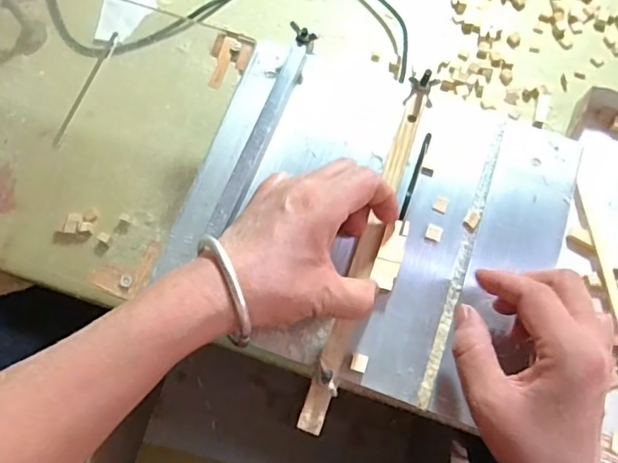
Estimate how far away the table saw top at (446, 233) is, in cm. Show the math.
Edges: (210, 146), (556, 266)
Physical size ≈ 26.0 cm
Apparent size = √((556 - 210)² + (266 - 146)²) = 366 px
Focal length ≈ 540 px
Depth = focal length · physical size / apparent size = 540 · 26.0 / 366 = 38.4 cm
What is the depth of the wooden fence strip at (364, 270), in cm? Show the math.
Edges: (424, 93), (305, 431)
Physical size ≈ 24.9 cm
Apparent size = √((424 - 305)² + (431 - 93)²) = 358 px
Depth = focal length · physical size / apparent size = 540 · 24.9 / 358 = 37.6 cm
